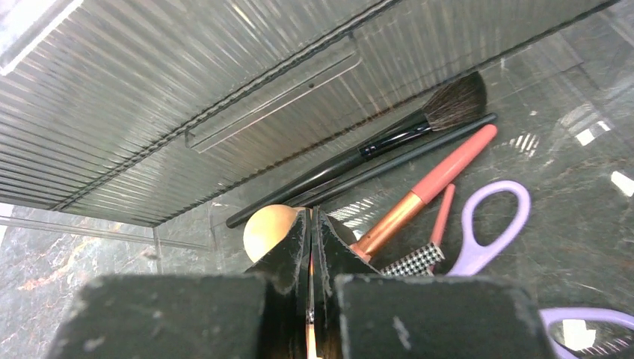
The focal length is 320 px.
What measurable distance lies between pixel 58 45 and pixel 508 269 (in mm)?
180

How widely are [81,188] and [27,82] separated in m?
0.07

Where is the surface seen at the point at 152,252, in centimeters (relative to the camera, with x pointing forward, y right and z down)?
(27.1, -13.8, 6.1)

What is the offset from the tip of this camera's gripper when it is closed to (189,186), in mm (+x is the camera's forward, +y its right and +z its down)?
(5, -59, -14)

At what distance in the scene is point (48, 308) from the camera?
319mm

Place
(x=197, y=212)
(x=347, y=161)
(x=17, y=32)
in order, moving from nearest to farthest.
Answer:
(x=17, y=32) → (x=347, y=161) → (x=197, y=212)

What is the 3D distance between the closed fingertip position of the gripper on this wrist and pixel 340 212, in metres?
0.05

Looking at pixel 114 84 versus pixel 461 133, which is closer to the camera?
pixel 114 84

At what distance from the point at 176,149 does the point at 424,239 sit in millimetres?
125

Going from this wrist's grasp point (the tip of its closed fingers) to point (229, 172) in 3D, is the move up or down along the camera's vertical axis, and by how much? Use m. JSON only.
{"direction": "up", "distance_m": 0.021}

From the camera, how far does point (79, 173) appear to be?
12.5cm

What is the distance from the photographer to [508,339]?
3.0cm

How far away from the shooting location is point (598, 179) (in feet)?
0.47

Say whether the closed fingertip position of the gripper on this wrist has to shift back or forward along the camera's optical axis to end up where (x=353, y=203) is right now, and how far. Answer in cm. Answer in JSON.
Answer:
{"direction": "forward", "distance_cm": 4.6}

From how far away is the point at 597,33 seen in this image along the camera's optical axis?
16.1cm

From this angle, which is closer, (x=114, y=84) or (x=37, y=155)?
(x=114, y=84)

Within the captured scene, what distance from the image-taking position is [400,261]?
157mm

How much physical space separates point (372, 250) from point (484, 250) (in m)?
0.05

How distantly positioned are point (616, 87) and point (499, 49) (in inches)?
3.19

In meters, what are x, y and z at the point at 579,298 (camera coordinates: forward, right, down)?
(0.133, 0.110, 0.049)

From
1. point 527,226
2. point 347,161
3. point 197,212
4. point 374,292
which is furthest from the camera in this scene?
point 197,212

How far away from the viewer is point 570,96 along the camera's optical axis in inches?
6.21

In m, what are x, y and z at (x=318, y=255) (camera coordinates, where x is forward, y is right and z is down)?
(0.092, 0.001, 0.021)

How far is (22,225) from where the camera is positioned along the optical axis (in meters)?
0.40

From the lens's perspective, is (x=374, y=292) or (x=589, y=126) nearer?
(x=374, y=292)

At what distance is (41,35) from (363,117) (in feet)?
0.34

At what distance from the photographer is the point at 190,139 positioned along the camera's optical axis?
0.389ft
